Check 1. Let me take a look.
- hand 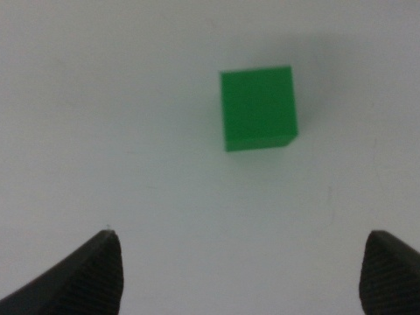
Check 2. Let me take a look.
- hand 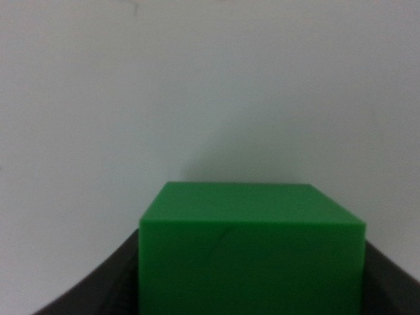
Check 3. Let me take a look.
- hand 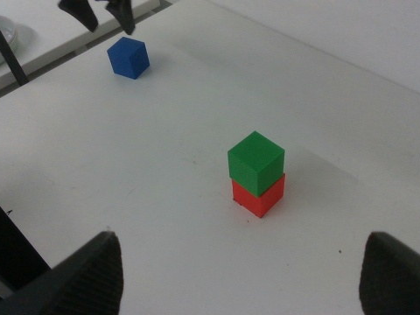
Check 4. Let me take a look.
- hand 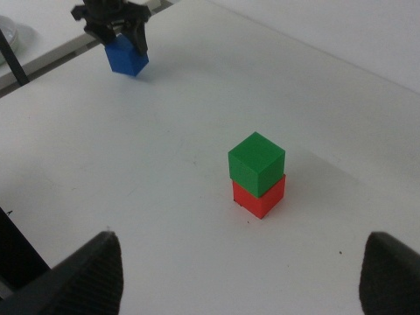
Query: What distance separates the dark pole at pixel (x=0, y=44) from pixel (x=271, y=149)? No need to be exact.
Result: Just about 52 cm.
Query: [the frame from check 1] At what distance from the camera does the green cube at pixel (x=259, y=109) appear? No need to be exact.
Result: Depth: 26 cm.
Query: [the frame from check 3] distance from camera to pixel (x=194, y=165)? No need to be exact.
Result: Close to 59 cm.
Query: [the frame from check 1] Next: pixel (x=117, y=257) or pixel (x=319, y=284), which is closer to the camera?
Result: That's pixel (x=117, y=257).
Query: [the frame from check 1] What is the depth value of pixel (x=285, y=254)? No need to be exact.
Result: I'd estimate 30 cm.
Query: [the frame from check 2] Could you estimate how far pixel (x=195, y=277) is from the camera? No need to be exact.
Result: 9 cm, roughly.
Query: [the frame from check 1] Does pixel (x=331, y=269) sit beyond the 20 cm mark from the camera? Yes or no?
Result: yes
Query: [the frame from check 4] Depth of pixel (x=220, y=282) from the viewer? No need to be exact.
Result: I'd say 47 cm.
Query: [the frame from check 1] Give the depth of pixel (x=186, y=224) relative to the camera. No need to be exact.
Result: The camera is 30 cm from pixel (x=186, y=224).
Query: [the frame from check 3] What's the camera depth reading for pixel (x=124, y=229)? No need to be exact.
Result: About 53 cm.
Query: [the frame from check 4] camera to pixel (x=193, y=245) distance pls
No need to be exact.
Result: Depth: 51 cm.
